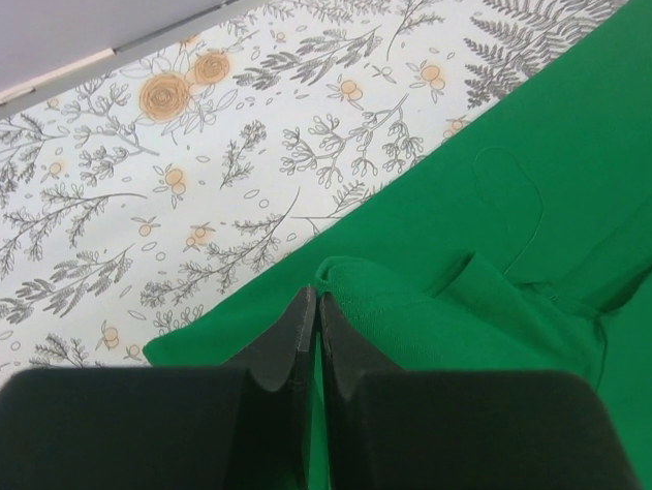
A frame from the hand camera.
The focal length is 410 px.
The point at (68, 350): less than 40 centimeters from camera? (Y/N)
Y
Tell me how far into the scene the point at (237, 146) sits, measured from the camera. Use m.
About 0.285 meters
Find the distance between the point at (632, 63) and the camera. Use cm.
About 26.5 centimeters
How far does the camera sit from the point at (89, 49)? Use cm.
About 30.7 centimeters
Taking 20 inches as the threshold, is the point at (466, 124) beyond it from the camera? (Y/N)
N
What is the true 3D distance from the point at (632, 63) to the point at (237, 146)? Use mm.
About 267 millimeters
